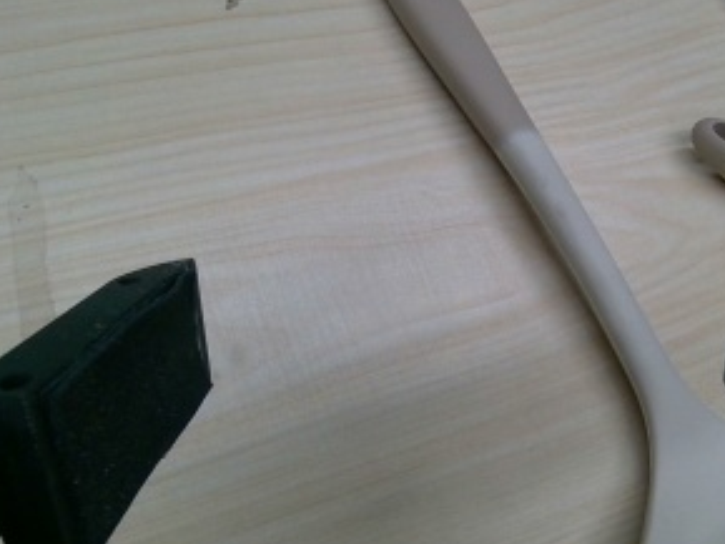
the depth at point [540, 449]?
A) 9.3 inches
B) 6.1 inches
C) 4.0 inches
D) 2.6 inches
B
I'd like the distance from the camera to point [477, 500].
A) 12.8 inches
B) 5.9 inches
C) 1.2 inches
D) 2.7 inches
B
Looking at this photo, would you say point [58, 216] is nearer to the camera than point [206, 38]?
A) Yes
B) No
A
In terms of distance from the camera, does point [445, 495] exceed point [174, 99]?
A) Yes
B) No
B
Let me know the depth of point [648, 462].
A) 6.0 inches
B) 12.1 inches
A
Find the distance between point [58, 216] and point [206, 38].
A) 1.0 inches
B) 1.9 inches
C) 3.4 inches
C
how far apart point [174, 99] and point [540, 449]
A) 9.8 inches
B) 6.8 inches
B
